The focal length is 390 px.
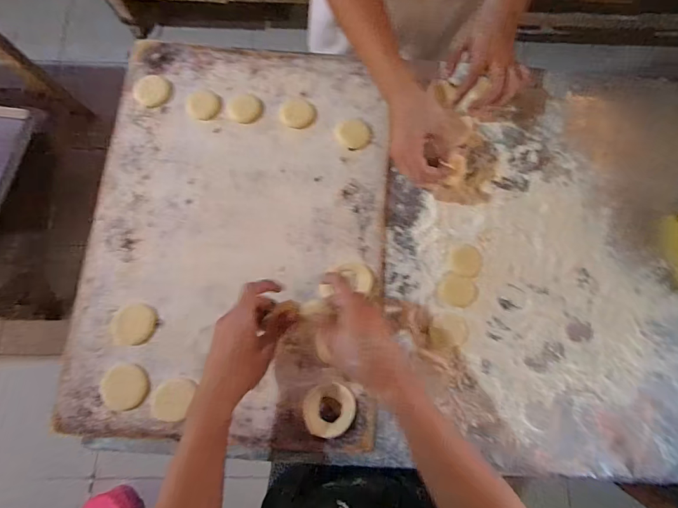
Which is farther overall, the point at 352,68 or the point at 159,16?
the point at 159,16

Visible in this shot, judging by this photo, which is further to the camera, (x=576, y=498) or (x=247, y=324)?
(x=576, y=498)

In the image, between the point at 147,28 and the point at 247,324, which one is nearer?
the point at 247,324

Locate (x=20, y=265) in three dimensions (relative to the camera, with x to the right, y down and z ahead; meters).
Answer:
(-1.107, 0.042, 1.466)

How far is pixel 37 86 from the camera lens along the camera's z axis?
1407mm

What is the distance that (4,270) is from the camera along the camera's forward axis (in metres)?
1.443

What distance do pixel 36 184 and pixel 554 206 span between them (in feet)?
5.452

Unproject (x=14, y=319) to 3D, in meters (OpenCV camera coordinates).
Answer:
(-1.188, 0.243, 1.547)

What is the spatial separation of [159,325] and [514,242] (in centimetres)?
53.1

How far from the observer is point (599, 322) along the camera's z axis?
560 millimetres

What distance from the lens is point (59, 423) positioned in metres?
0.544

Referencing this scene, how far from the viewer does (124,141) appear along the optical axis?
624mm

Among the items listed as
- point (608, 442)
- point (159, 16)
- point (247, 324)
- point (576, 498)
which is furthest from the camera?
point (159, 16)

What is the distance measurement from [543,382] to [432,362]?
0.527 ft

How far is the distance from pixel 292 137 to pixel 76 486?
58.81 inches

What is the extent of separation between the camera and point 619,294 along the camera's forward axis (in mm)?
566

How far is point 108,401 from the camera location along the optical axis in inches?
21.64

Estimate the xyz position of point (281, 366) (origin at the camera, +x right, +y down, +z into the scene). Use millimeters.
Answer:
(-77, 156, 553)

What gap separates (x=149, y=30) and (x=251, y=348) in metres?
1.942

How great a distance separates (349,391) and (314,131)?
15.59 inches

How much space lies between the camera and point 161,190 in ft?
2.010

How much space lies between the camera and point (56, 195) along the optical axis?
1.536 m

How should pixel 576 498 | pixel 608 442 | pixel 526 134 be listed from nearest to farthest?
pixel 608 442 < pixel 526 134 < pixel 576 498
